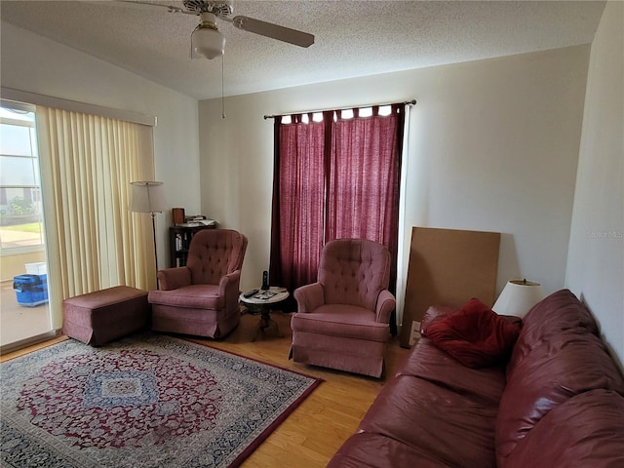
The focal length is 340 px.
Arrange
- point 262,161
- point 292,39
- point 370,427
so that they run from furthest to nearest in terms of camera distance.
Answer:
point 262,161 → point 292,39 → point 370,427

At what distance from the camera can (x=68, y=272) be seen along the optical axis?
10.6ft

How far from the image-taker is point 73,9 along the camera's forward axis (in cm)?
235

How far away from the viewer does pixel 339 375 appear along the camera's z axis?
267cm

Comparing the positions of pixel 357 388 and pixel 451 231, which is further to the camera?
pixel 451 231

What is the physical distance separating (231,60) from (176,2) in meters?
0.95

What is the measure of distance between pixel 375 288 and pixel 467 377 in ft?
4.27

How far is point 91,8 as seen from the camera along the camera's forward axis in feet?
7.57

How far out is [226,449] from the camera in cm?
187

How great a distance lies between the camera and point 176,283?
352 cm

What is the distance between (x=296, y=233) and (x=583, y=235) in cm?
254

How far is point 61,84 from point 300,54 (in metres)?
2.13

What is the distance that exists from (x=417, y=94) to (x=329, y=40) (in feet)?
3.47

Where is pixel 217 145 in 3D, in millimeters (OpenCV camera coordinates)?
(-1200, -1125, 4383)

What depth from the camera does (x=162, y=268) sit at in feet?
13.8

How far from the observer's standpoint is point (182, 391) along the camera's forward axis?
2.39 m

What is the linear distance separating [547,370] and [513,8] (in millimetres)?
2153

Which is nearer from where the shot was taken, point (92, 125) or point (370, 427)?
point (370, 427)

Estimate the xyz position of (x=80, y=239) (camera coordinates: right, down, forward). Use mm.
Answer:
(-2223, 51, 3301)

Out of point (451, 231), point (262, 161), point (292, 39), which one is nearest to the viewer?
point (292, 39)

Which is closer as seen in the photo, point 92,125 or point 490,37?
point 490,37

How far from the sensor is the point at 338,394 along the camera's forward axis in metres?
2.42

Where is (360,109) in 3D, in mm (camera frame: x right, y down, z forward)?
(483, -1243, 3438)
